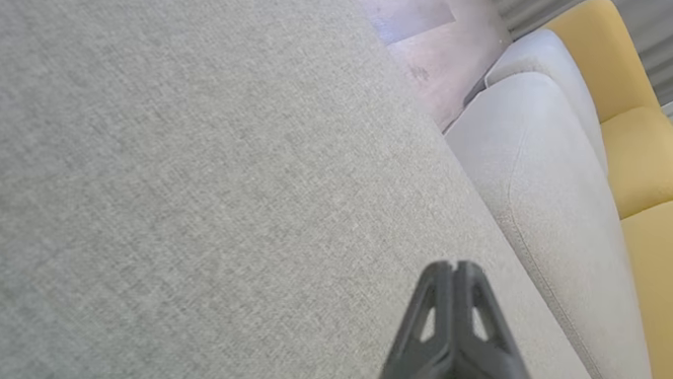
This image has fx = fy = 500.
**Question:** Checking: how far is the point at (181, 88) from my camera right now? Give it in m. Just the number.
**Answer:** 0.196

**Question:** Please tell me whether the point at (48, 160) or the point at (627, 201) is farther from the camera.
**Answer:** point at (627, 201)

**Question:** In this photo, does the point at (642, 370) lie less than 1 m from the point the shot was taken from? Answer yes or no.
**Answer:** Yes.

**Question:** Of the point at (276, 147) and the point at (556, 236), which has the smaller depth?
**Answer:** point at (276, 147)

**Question:** What's the camera's distance to the point at (582, 19)? Give it in m. Just the number.
**Answer:** 2.513

